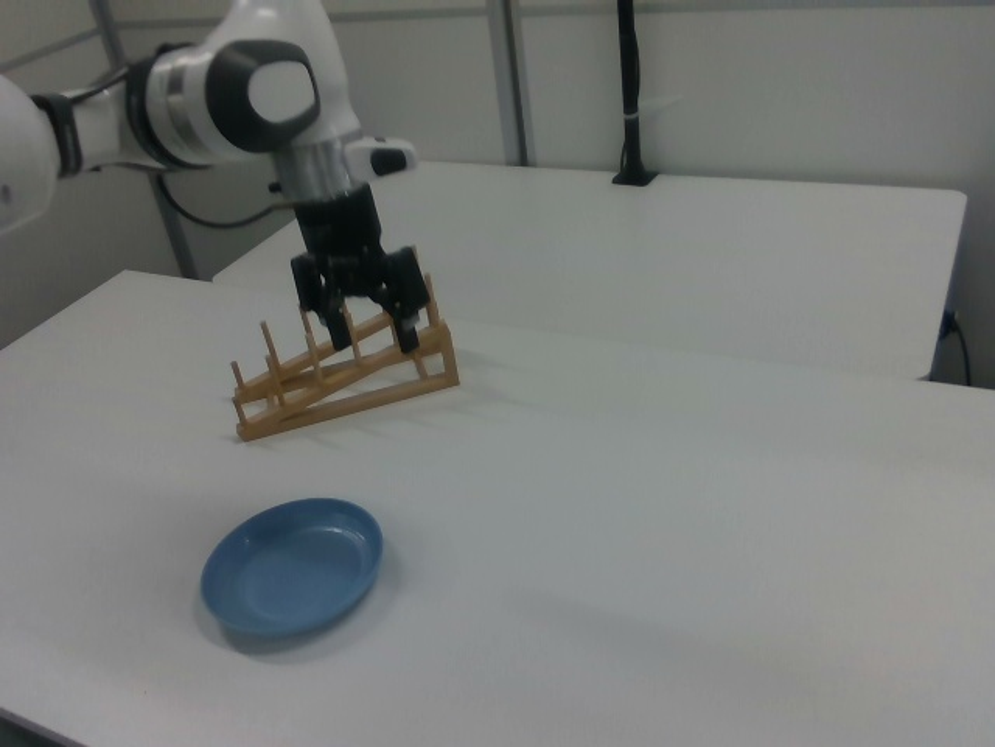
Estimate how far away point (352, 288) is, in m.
0.920
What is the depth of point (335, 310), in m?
0.967
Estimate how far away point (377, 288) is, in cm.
91.3
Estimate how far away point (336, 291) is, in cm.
93.5
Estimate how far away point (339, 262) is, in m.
0.913
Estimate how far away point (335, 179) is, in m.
0.848
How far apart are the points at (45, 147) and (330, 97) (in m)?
0.285
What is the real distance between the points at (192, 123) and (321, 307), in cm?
25.2
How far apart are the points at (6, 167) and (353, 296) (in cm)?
38.7
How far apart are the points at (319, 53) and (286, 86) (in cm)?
6.6
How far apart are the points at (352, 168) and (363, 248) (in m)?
0.077
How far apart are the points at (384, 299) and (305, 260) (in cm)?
10.7
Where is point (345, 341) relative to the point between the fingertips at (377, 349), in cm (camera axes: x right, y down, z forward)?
-3.5, -0.9, 2.3
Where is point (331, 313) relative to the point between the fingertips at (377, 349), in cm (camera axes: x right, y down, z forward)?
-4.7, -3.7, 0.6
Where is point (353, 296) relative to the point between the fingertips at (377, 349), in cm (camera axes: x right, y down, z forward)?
-1.9, -5.1, -3.2
